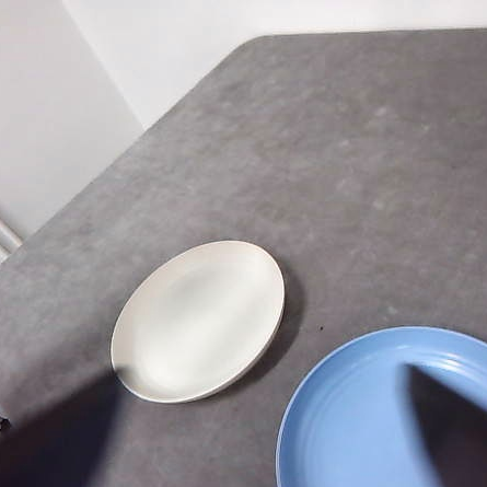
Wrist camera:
### For the white plate @ 197,323 to reach the blue plate @ 354,465, which vertical direction in the image does it need to move?
down

### Is the blue plate @ 354,465 to the left or right of the white plate @ 197,323 in the image?
right

